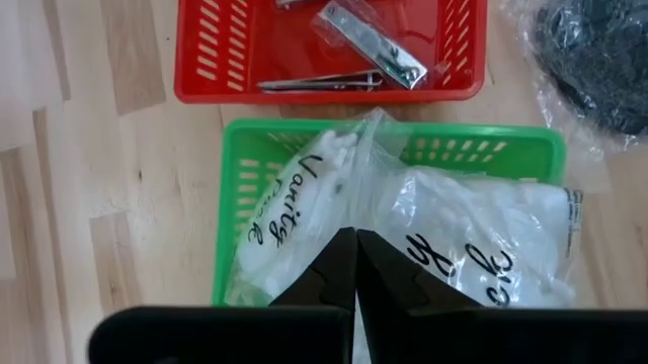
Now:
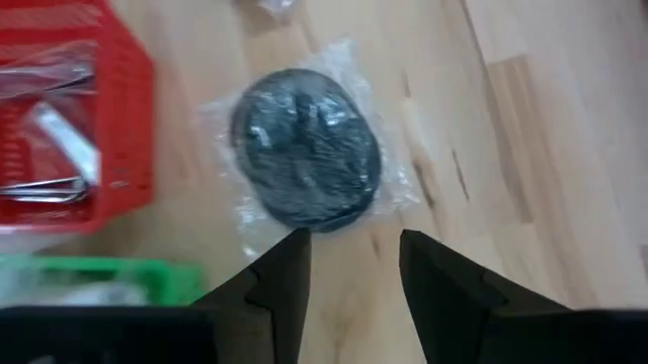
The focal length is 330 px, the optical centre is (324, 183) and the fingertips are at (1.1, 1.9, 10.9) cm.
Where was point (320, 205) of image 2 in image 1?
out of view
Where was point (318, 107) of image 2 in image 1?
out of view
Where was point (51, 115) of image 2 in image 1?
[344, 17]
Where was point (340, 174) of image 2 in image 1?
out of view
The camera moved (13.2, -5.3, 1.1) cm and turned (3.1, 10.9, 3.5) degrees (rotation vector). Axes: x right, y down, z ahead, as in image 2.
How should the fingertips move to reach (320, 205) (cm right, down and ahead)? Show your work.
Match in image 1: out of view, so can't triangulate
Estimated depth ≈ 18.0 cm
Right of the camera = (x - centre x) × depth / focal length = (320 - 324) × 18.0 / 330 = -0.2 cm
Down from the camera = (y - centre y) × depth / focal length = (205 - 183) × 18.0 / 330 = 1.2 cm
Offset = (right, down, depth) - fingertips = (-0.2, 1.2, 18.0) - (1.1, 1.9, 10.9) = (-1.3, -0.7, 7.1) cm
Between the fingers? no
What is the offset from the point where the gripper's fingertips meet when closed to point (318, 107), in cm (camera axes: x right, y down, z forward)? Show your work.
Match in image 1: out of view, so can't triangulate
Estimated depth ≈ 18.4 cm
Right of the camera = (x - centre x) × depth / focal length = (318 - 324) × 18.4 / 330 = -0.3 cm
Down from the camera = (y - centre y) × depth / focal length = (107 - 183) × 18.4 / 330 = -4.2 cm
Offset = (right, down, depth) - fingertips = (-0.3, -4.2, 18.4) - (1.1, 1.9, 10.9) = (-1.4, -6.1, 7.5) cm
Between the fingers? no
